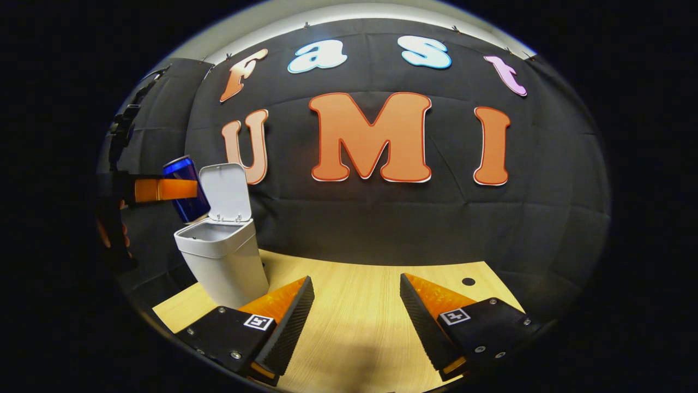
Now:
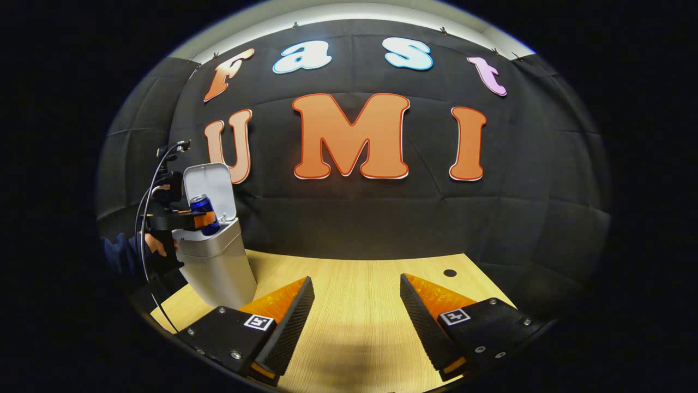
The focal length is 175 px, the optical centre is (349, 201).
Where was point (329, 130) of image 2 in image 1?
[348, 131]
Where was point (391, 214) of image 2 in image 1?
[411, 219]
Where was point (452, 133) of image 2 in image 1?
[476, 134]
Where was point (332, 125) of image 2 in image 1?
[351, 125]
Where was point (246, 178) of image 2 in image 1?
[263, 179]
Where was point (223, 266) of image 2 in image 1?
[235, 266]
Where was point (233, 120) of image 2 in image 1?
[249, 120]
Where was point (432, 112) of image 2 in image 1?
[455, 112]
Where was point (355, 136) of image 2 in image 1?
[375, 137]
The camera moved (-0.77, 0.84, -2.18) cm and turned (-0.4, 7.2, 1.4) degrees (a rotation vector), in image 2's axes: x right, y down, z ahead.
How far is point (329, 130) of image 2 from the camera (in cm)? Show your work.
Same point in image 1: (348, 131)
Lens distortion: too large to triangulate
Depth ≈ 47.7 cm
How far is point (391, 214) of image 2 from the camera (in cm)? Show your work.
Same point in image 1: (411, 219)
Lens distortion: small
Without the rotation = (411, 219) rotated by (0.4, -7.2, -1.4) degrees = (388, 216)
Parallax in x = 388 - 391 = -3 px, too small to triangulate
Depth ≈ 58.0 cm
